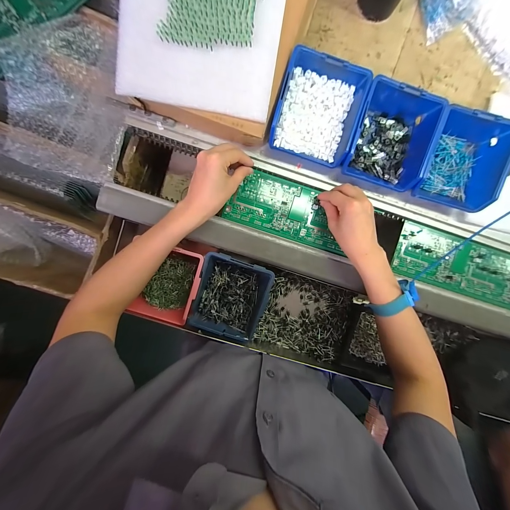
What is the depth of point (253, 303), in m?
0.37
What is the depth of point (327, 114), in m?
0.31
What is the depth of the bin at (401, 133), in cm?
34.5
